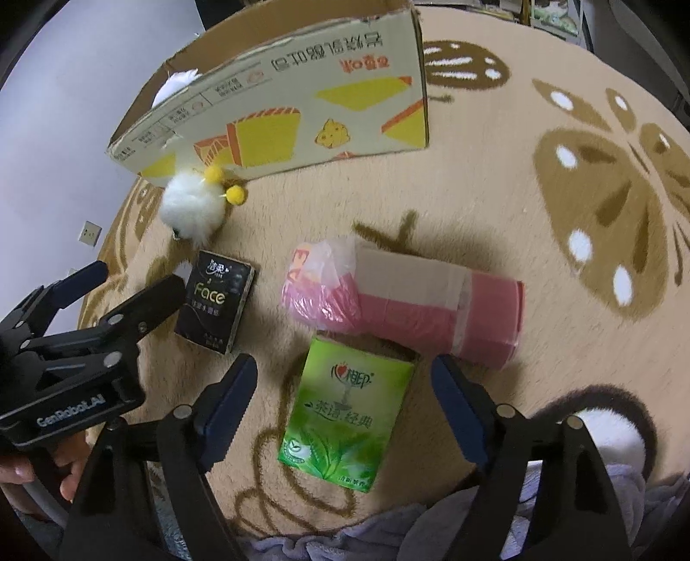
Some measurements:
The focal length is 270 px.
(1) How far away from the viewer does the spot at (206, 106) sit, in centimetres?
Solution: The depth is 11.7 centimetres.
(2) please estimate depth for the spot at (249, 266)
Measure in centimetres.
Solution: 17.1 centimetres.
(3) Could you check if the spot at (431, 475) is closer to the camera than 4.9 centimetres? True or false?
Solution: False.
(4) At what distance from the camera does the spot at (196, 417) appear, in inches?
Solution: It's about 2.6 inches away.
